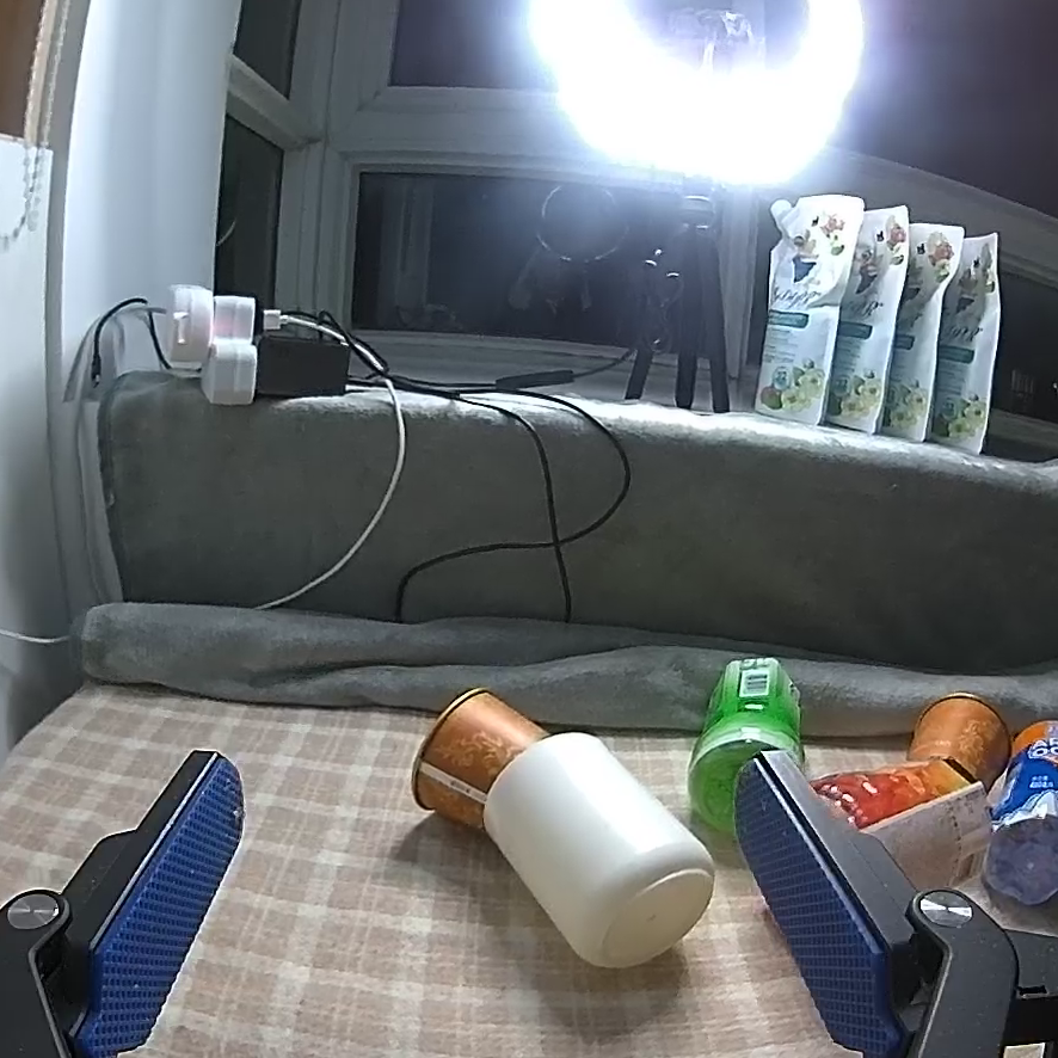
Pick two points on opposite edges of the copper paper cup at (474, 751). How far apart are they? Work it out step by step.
True size ≈ 6.7 cm
Opposite edges: (433, 812), (507, 705)
Size in the image = √((507 - 433)² + (812 - 705)²) = 130 px
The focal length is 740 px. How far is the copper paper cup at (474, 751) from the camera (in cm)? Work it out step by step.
Depth = focal length × true size / size in the image = 740 × 6.7 / 130 = 38.1 cm
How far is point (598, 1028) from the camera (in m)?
0.257
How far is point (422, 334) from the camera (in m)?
1.249
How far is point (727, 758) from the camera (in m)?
0.366
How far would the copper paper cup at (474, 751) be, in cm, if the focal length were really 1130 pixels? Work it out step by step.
Depth = focal length × true size / size in the image = 1130 × 6.7 / 130 = 58.2 cm
